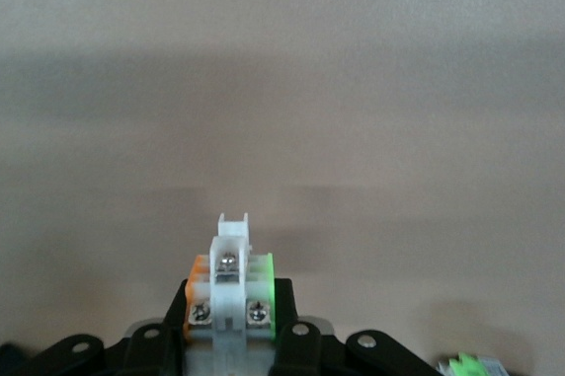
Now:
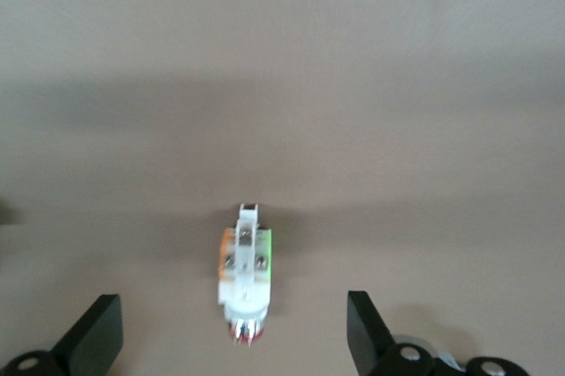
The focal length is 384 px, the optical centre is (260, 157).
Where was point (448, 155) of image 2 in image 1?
[524, 109]
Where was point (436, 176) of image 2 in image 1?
[504, 136]
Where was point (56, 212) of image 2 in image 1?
[11, 173]
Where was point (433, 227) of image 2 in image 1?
[493, 203]
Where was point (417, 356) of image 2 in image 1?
on the gripper
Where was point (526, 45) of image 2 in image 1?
out of view
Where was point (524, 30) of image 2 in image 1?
out of view
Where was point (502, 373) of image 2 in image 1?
on the gripper
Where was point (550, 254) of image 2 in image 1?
out of view
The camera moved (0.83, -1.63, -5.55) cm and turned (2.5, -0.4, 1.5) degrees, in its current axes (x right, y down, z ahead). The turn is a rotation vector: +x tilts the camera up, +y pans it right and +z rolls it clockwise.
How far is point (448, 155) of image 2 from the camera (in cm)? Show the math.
Match in image 1: (524, 109)
Lens distortion: small
Corrected for the turn = (524, 109) rotated by (-2.5, 0.4, -1.5) degrees = (526, 119)
Shift in x = 526 − 448 = 78 px
Pixels from centre = 526 − 260 = 266 px
Depth = (focal length × move right − pixels from centre × move ahead) ÷ shift = (384 × 0.83 − 266 × (-5.55)) ÷ 78 = (318.72 − (-1476.3)) ÷ 78 = 1795.02 ÷ 78 = 23.0 cm
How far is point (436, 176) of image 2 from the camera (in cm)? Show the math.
Match in image 1: (504, 136)
Lens distortion: small
Corrected for the turn = (504, 136) rotated by (-2.5, 0.4, -1.5) degrees = (507, 146)
Shift in x = 507 − 436 = 71 px
Pixels from centre = 507 − 260 = 247 px
Depth = (focal length × move right − pixels from centre × move ahead) ÷ shift = (384 × 0.83 − 247 × (-5.55)) ÷ 71 = (318.72 − (-1370.85)) ÷ 71 = 1689.57 ÷ 71 = 23.8 cm
